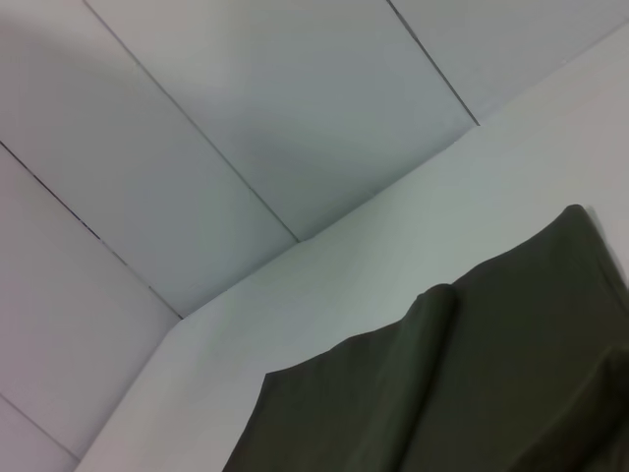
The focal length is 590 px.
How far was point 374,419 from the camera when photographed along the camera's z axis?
0.507 metres

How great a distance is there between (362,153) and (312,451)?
578mm

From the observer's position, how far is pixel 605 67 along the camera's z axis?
764mm

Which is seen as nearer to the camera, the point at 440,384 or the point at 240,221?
the point at 440,384

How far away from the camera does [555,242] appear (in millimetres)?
529

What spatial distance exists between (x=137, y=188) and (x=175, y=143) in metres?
0.139

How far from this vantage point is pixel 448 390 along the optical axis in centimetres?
47.1

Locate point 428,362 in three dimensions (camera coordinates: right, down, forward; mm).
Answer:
(93, 106, 514)

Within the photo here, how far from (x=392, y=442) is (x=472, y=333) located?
11.4 cm

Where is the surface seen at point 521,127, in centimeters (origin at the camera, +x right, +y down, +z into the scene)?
(27.1, -15.0, 80.6)

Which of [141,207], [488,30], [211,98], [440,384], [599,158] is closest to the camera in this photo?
[440,384]

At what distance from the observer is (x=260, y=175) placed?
1.074 metres

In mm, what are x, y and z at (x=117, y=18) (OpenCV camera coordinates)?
(-330, -360, 980)

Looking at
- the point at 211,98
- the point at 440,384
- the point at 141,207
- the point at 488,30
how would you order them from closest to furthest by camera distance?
the point at 440,384, the point at 488,30, the point at 211,98, the point at 141,207

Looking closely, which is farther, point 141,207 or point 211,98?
point 141,207

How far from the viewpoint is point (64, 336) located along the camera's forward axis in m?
1.125

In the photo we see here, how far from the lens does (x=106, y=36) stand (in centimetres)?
100.2

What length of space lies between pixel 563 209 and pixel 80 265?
95.4cm

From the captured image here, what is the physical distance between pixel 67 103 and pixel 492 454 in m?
0.978

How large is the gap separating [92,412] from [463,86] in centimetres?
87.2

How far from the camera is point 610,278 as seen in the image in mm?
441

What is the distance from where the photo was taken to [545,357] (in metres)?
0.425

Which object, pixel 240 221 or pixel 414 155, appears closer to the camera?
pixel 414 155
